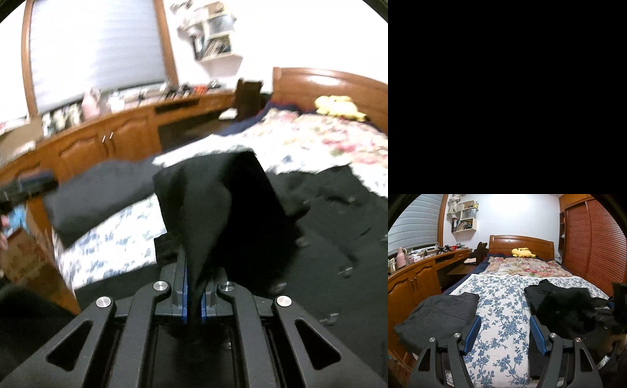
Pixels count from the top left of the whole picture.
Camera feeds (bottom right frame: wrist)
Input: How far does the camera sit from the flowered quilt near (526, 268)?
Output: 1190 mm
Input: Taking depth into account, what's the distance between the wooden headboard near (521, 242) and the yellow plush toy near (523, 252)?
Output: 307 mm
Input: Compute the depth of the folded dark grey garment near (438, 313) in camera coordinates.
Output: 281 mm
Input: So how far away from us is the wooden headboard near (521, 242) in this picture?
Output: 1694 mm
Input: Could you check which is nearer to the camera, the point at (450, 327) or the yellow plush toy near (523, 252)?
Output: the point at (450, 327)
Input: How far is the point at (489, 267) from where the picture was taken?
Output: 1081 mm
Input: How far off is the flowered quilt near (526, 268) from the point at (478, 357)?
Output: 1177 mm
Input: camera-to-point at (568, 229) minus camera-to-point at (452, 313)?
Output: 804 mm
